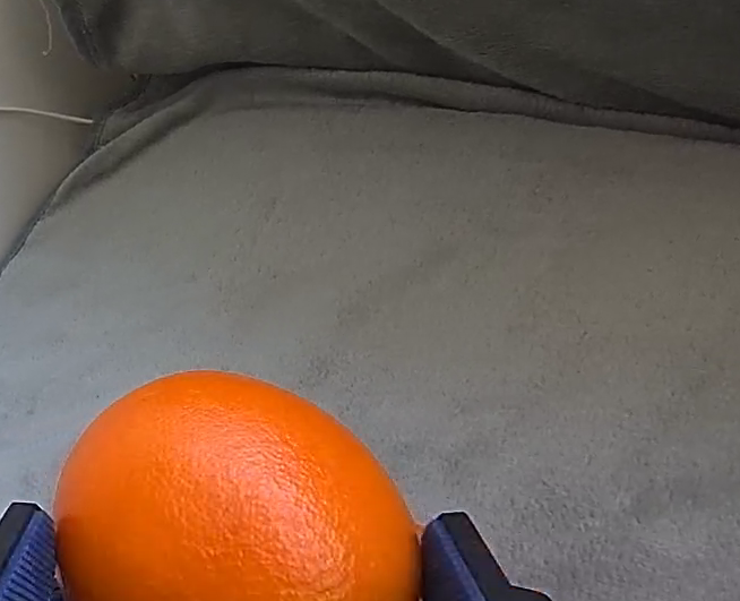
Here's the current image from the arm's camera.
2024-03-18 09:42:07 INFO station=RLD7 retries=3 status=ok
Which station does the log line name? The log line names station RLD7.
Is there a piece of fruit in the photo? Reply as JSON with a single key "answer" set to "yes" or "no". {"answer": "yes"}
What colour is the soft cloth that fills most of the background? The cloth is grey.
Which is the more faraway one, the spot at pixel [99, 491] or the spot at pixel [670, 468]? The spot at pixel [670, 468] is the more distant one.
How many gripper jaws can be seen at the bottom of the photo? Two jaws
